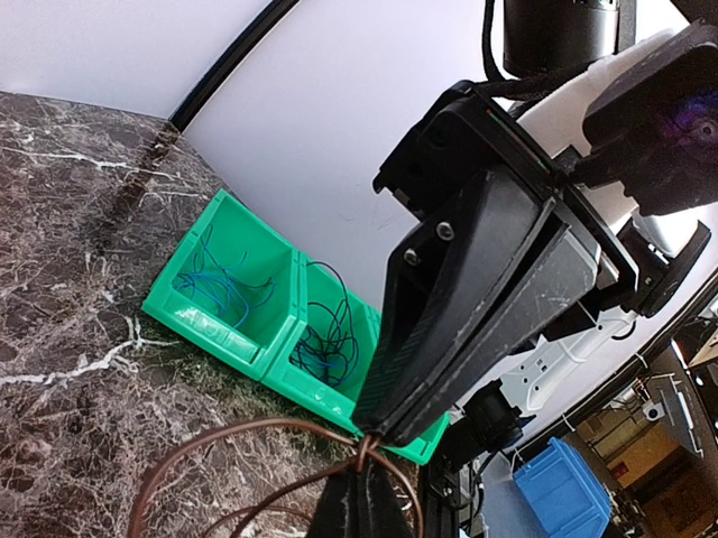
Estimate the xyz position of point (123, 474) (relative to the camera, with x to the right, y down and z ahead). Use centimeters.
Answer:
(-14.2, 12.8, 19.0)

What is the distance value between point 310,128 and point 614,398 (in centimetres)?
82.2

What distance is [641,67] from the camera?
60mm

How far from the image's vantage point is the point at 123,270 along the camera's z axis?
12.49 inches

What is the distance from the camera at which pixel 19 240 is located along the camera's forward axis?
0.232 m

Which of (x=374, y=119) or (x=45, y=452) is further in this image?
(x=374, y=119)

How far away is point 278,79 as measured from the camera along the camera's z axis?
68.3 cm

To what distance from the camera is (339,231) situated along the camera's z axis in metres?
0.713

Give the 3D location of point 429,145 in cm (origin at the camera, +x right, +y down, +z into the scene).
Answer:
(2.5, -4.0, 11.7)

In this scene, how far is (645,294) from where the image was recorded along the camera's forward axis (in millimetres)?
333

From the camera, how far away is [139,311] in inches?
11.91

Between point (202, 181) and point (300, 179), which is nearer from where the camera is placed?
point (202, 181)

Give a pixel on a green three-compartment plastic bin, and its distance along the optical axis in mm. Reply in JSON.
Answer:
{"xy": [214, 337], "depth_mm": 304}

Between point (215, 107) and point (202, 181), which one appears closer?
point (202, 181)

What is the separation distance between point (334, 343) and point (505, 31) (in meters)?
0.392

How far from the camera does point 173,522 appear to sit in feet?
0.623

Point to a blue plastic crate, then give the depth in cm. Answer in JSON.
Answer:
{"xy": [555, 493], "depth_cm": 55.7}

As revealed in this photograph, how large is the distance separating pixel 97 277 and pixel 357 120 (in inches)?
20.82

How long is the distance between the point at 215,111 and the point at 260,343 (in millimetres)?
585
